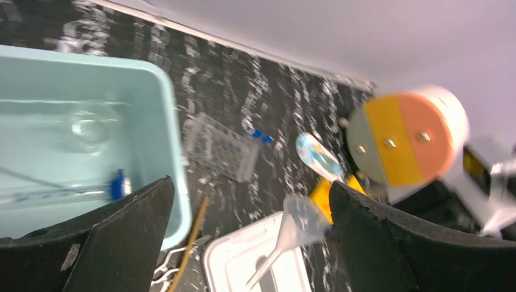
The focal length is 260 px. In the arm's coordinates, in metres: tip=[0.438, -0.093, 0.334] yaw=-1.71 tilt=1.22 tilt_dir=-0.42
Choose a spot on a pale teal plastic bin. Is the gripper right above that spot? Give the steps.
Pale teal plastic bin: pixel (50, 80)
Spot straight below the gripper: (124, 201)
Offset right in the image: about -0.110 m
Offset up in the image: about 0.121 m
Image right, in the arm's axes = (cos(yaw), sin(yaw)) = (cos(-1.71), sin(-1.71)) = (-0.139, -0.990)
Image up, in the arm's axes = (-sin(yaw), cos(yaw)) = (0.990, -0.139)
Move = offset right * image right + offset up * image up = -0.110 * (-0.139, -0.990) + 0.121 * (0.990, -0.139) = (0.135, 0.092) m
New position = tip + move = (0.438, -0.093) + (0.135, 0.092) = (0.573, -0.001) m
Length of the move = sqrt(0.135^2 + 0.092^2) = 0.163 m
Lined up (within 0.02 m)? 0.163 >= 0.02, so no
